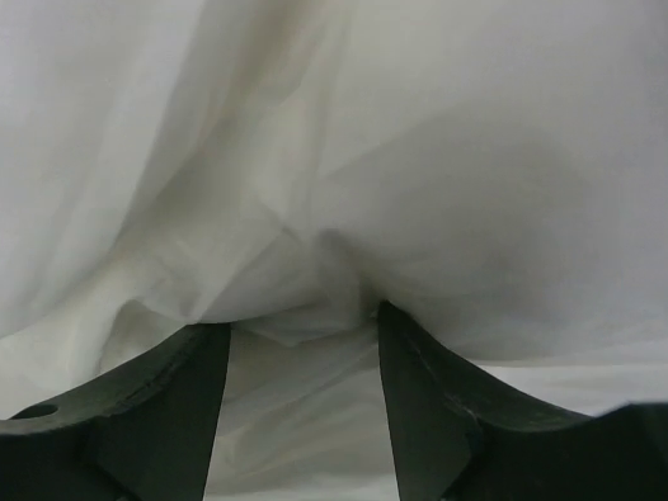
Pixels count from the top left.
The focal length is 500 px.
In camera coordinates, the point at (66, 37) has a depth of 118 millimetres.
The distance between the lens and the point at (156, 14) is 116 millimetres.
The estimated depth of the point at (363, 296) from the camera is 154 millimetres.
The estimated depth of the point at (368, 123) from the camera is 127 millimetres.
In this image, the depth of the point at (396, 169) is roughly 132 millimetres.
